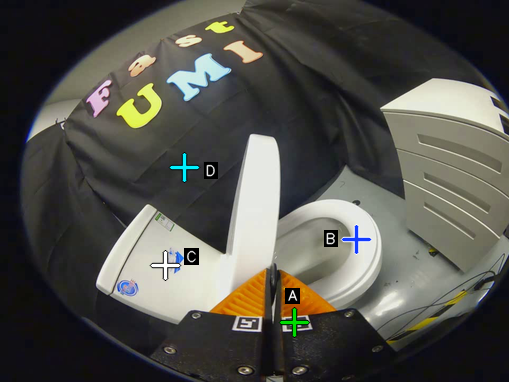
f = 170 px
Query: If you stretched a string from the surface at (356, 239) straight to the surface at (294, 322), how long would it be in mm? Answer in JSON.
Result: {"answer_mm": 281}
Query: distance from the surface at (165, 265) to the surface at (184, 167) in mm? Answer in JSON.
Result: {"answer_mm": 844}
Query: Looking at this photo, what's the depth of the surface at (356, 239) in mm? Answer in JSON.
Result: {"answer_mm": 275}
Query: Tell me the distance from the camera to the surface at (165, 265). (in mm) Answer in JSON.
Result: {"answer_mm": 352}
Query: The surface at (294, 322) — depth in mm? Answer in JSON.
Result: {"answer_mm": 56}
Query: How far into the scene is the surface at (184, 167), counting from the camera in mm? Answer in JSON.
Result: {"answer_mm": 1068}
